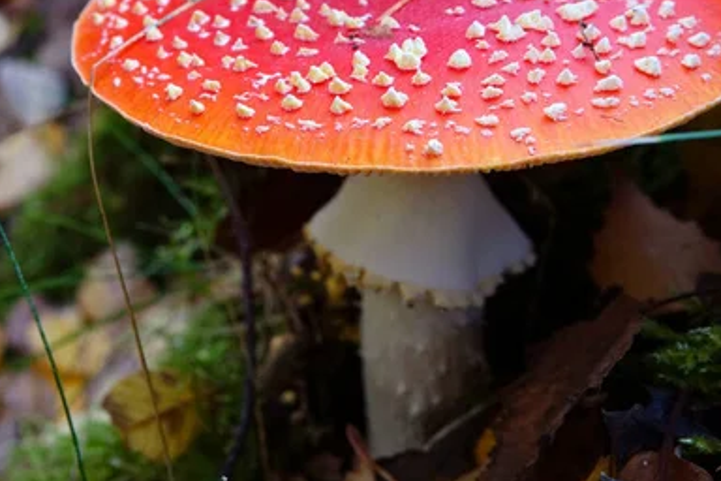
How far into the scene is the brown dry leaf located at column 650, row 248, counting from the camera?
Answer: 252 mm
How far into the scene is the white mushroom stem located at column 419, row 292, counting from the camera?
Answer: 250 mm
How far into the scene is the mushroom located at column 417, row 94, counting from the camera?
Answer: 206 mm
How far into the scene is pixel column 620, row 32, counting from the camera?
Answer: 212 mm
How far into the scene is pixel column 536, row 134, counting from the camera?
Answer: 199 mm
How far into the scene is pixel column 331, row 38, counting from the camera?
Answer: 219 mm
